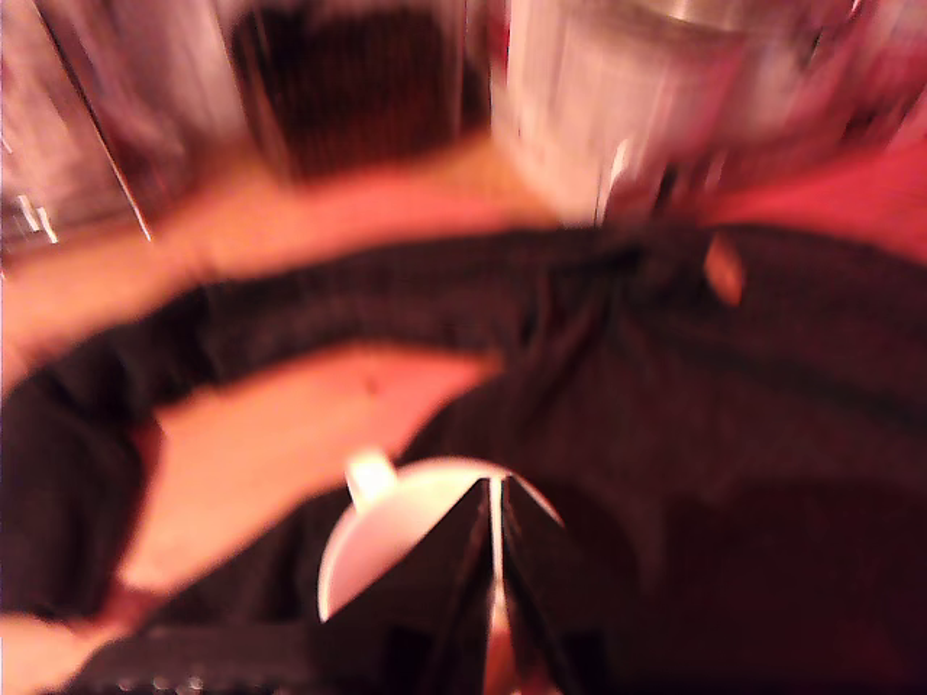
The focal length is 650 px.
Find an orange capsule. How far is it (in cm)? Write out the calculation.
Pixel: (722, 265)
Opposite edges: (715, 233), (731, 305)
Apparent size = √((731 - 715)² + (305 - 233)²) = 74 px
Real size ≈ 4.0 cm
Distance from the camera = focal length × real size / apparent size = 650 × 4.0 / 74 = 35.1 cm
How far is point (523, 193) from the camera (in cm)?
45.1
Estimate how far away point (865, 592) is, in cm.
28.7
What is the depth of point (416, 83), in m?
0.433
